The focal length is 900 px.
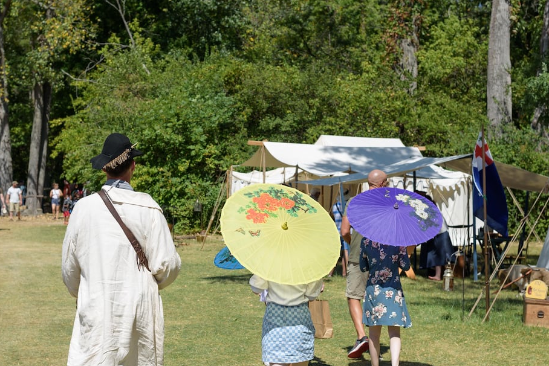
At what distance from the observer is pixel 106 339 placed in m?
4.74

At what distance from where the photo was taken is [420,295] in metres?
15.1

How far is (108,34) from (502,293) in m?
30.8

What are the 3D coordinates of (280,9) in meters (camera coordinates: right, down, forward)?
(0.29, -9.40, 49.46)

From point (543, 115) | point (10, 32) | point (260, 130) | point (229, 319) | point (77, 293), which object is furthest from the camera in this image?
point (10, 32)

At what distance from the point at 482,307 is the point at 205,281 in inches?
208

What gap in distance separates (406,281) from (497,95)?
38.7ft

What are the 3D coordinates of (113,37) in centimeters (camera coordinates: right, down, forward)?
(-705, -639, 3943)

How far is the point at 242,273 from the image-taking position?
59.7 ft

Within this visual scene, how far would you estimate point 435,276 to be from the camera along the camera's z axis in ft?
59.3

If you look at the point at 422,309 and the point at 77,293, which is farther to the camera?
the point at 422,309

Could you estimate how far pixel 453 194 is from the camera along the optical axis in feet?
70.2

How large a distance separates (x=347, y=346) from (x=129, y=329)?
18.8ft

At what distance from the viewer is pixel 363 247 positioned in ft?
26.5

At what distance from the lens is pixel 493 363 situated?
30.4 ft

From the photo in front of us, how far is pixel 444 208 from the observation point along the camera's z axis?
21.5 m

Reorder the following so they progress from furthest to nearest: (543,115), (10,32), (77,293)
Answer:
(10,32) > (543,115) > (77,293)

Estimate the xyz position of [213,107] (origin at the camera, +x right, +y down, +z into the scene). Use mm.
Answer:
(-1923, -2394, 28471)

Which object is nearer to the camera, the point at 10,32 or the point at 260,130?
the point at 260,130

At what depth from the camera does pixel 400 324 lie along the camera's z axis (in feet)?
25.6

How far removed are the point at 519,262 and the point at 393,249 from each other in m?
11.8

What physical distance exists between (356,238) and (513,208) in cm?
1605

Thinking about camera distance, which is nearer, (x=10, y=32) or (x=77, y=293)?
(x=77, y=293)
